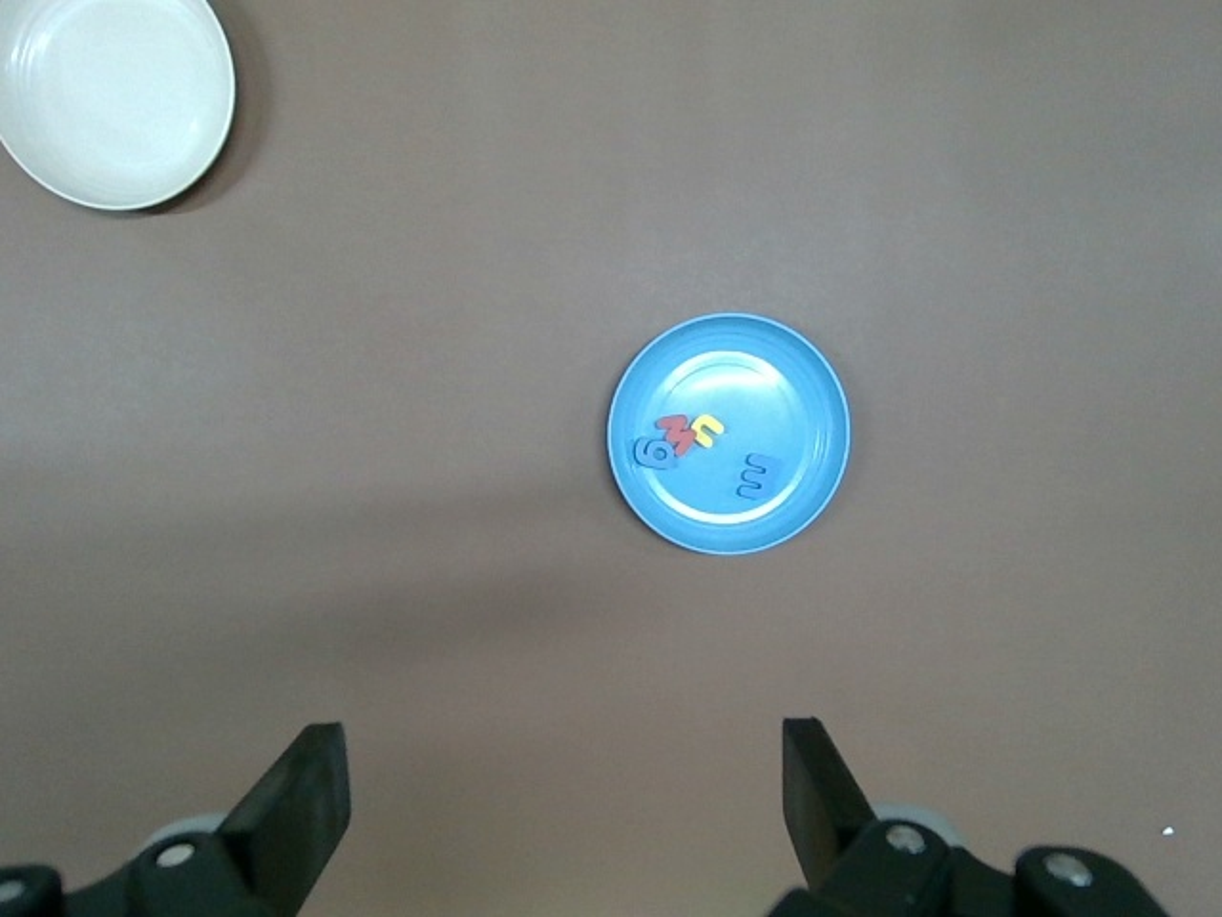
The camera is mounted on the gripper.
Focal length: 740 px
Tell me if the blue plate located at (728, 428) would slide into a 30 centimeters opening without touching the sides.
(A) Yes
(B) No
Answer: A
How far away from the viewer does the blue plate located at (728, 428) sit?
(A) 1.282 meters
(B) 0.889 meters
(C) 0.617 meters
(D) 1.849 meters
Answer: C
